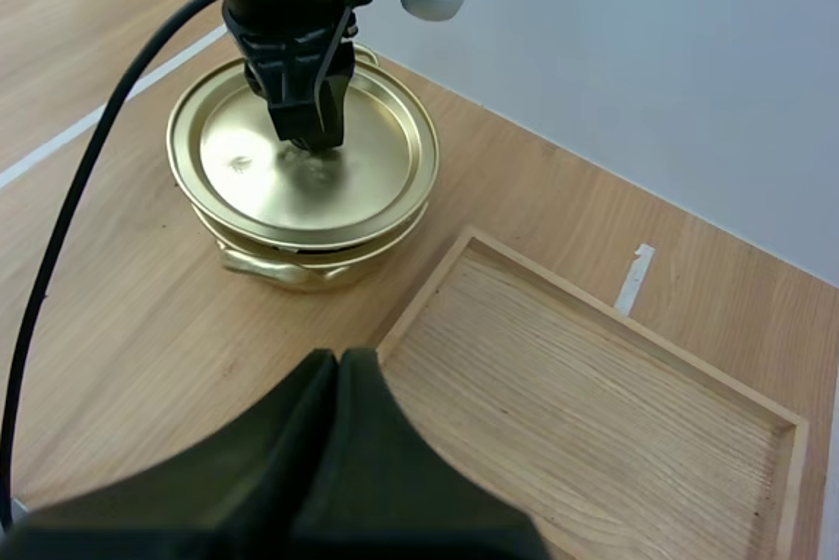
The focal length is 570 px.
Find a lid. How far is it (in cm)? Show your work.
Pixel: (290, 198)
Endpoints: (168, 153), (437, 156)
Span in pixels = sqrt((437 - 168)**2 + (156 - 153)**2) = 269 px
Physical span ~ 17.2 cm
Depth = focal length * physical span / span in pixels = 570 * 17.2 / 269 = 36.4 cm
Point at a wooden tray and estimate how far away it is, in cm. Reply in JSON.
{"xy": [640, 455], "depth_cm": 35.6}
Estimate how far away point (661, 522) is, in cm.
33.4
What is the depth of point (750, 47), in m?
0.376
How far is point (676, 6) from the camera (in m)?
0.385
